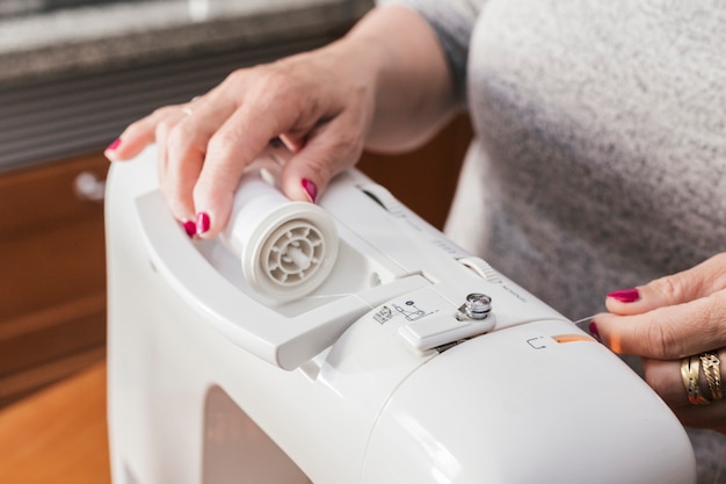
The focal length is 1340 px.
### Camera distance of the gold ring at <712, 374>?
51.2 cm

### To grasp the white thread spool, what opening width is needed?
3.9 cm

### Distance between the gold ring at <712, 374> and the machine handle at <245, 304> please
18.0 cm

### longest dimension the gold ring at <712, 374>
1.8 cm

